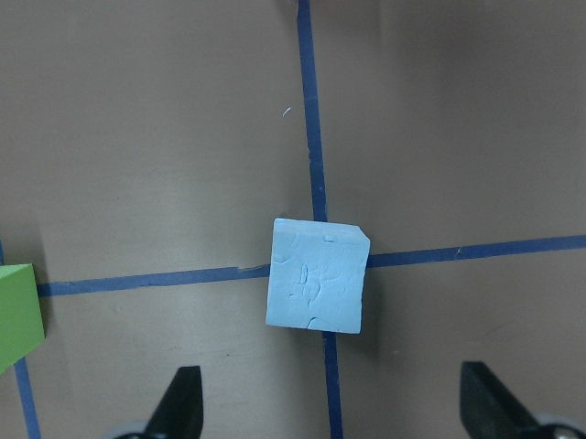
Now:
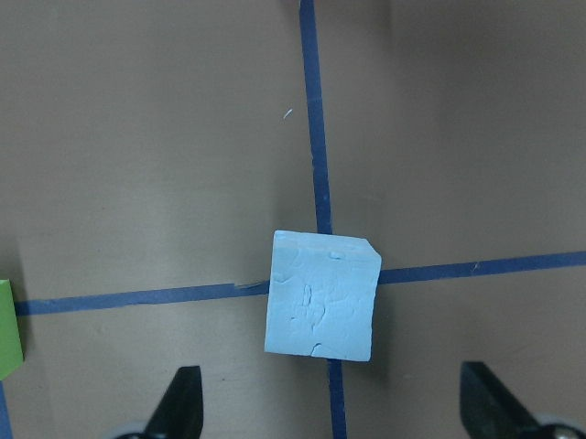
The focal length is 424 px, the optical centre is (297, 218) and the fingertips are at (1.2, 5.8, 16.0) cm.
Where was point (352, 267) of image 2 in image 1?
[344, 249]
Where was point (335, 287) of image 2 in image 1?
[329, 267]
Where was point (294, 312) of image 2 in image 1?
[292, 289]
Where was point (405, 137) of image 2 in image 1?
[395, 133]
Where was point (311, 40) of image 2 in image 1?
[308, 45]
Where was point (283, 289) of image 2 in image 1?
[282, 269]
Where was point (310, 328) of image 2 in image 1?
[307, 304]
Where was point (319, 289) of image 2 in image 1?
[314, 269]
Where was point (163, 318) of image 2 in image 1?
[173, 299]
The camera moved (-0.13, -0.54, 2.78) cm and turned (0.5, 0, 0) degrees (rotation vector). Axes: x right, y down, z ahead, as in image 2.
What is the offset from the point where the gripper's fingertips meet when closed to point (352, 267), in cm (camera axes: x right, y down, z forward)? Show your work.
In image 1: (344, 249)
Lens distortion: small
Corrected for the turn = (344, 249) rotated by (-0.5, 0, 0) degrees = (344, 253)
Disparity in y = 253 - 267 = -14 px
Pixels from centre = 253 - 218 = 35 px
Depth = (focal length · move down - pixels from centre · move ahead) / disparity = (424 · (-0.54) - 35 · 2.78) / (-14) = (-228.96 - 97.3) / (-14) = -326.26 / (-14) = 23.3 cm
Right of the camera = (x - centre x) · depth / focal length = (352 - 297) · 23.3 / 424 = 3.0 cm
Down from the camera = (y - centre y) · depth / focal length = (267 - 218) · 23.3 / 424 = 2.7 cm
From the fingertips = (right, down, depth) - fingertips = (3.0, 2.7, 23.3) - (1.2, 5.8, 16.0) = (1.8, -3.1, 7.3) cm
Is that point where the fingertips would close? no
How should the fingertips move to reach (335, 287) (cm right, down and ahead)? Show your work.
In image 1: (329, 267)
Lens distortion: small
Corrected for the turn = (329, 267) rotated by (-0.5, 0, 0) degrees = (329, 271)
Disparity in y = 271 - 287 = -16 px
Pixels from centre = 271 - 218 = 53 px
Depth = (focal length · move down - pixels from centre · move ahead) / disparity = (424 · (-0.54) - 53 · 2.78) / (-16) = (-228.96 - 147.34) / (-16) = -376.3 / (-16) = 23.5 cm
Right of the camera = (x - centre x) · depth / focal length = (335 - 297) · 23.5 / 424 = 2.1 cm
Down from the camera = (y - centre y) · depth / focal length = (287 - 218) · 23.5 / 424 = 3.8 cm
From the fingertips = (right, down, depth) - fingertips = (2.1, 3.8, 23.5) - (1.2, 5.8, 16.0) = (0.9, -2.0, 7.5) cm
Is that point where the fingertips would close? no
